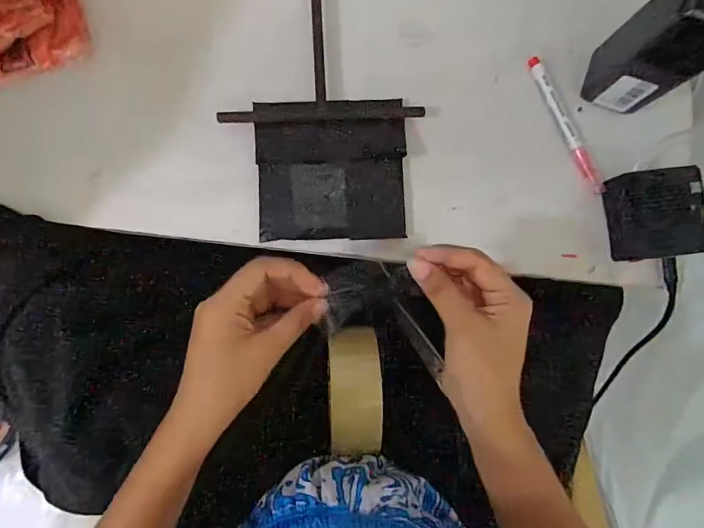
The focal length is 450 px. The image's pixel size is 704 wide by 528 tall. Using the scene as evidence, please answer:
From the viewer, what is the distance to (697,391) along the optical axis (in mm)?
565

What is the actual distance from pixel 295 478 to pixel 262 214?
0.235 meters

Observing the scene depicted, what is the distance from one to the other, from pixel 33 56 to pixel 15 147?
0.264 feet

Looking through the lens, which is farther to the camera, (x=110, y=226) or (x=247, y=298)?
(x=110, y=226)

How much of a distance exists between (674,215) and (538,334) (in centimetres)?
17.9

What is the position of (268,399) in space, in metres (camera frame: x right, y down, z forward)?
(-0.083, 0.134, 0.442)

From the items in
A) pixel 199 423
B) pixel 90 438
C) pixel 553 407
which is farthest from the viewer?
pixel 553 407

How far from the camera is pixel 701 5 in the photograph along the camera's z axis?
307mm

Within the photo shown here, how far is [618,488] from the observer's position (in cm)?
62.8

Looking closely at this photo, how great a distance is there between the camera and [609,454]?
64.9 centimetres

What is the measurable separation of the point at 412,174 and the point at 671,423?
48.5 cm

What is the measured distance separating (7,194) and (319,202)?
10.42 inches

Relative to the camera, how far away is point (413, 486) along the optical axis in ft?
1.318

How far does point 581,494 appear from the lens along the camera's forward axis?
2.198 ft

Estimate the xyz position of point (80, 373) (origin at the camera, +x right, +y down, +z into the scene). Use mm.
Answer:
(-236, 95, 388)

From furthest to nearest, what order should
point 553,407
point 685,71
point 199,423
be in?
1. point 553,407
2. point 685,71
3. point 199,423

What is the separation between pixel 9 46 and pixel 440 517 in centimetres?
55.1

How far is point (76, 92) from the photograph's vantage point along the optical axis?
393 millimetres

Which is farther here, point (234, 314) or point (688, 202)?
point (688, 202)

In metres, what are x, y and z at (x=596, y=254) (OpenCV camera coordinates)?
(0.224, -0.009, 0.421)

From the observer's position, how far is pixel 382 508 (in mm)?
372

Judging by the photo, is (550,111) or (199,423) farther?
(550,111)

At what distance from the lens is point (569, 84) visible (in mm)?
445
